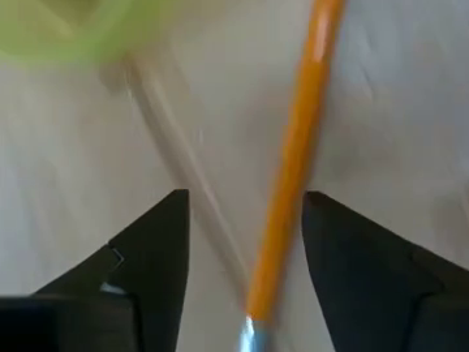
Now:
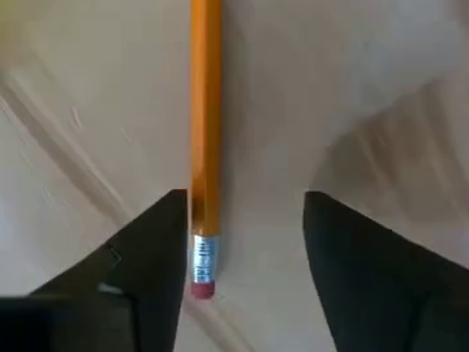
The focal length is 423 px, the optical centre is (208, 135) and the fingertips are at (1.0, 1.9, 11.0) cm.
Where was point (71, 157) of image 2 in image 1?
[186, 173]
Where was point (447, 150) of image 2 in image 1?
out of view
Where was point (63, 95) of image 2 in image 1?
[194, 110]
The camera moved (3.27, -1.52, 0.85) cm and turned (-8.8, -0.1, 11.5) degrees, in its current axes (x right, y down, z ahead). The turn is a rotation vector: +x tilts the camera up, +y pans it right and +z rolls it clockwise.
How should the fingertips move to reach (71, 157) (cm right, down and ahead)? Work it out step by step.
In image 1: (186, 173)
Lens distortion: small
Corrected for the turn = (186, 173) rotated by (8.8, 0.1, -11.5) degrees = (188, 112)
Disparity in x = 188 - 71 = 117 px
Pixels from centre = 188 - 208 = -20 px
Depth = (focal length * move right - pixels from centre * move ahead) / disparity = (423 * 3.27 - (-20) * 0.85) / 117 = (1383.21 - (-17)) / 117 = 1400.21 / 117 = 12.0 cm
Right of the camera = (x - centre x) * depth / focal length = (71 - 208) * 12.0 / 423 = -3.9 cm
Down from the camera = (y - centre y) * depth / focal length = (157 - 135) * 12.0 / 423 = 0.6 cm
Offset = (right, down, depth) - fingertips = (-3.9, 0.6, 12.0) - (1.0, 1.9, 11.0) = (-4.9, -1.3, 1.0) cm
Between the fingers? maybe
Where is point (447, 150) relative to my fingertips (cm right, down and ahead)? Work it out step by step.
In image 1: out of view, so can't triangulate
Depth by eye ≈ 10.5 cm
Right of the camera = (x - centre x) * depth / focal length = (447 - 208) * 10.5 / 423 = 5.9 cm
Down from the camera = (y - centre y) * depth / focal length = (150 - 135) * 10.5 / 423 = 0.4 cm
Offset = (right, down, depth) - fingertips = (5.9, 0.4, 10.5) - (1.0, 1.9, 11.0) = (4.9, -1.5, -0.5) cm
Between the fingers? maybe
